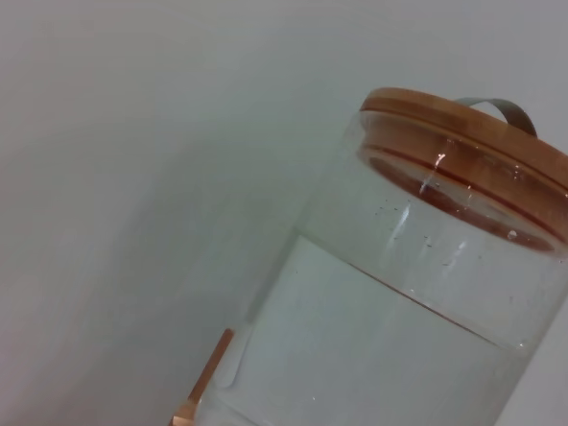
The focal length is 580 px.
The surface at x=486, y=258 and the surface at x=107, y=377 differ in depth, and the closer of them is the surface at x=486, y=258.
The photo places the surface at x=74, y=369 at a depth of 401 millimetres.
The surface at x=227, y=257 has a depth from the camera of 429 millimetres.
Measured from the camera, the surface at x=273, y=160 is 422 millimetres away.
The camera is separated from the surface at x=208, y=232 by 417 millimetres.
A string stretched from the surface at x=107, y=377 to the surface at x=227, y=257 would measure 120 millimetres.
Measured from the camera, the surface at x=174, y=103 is 381 millimetres away.
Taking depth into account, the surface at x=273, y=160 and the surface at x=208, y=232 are 70 millimetres apart.
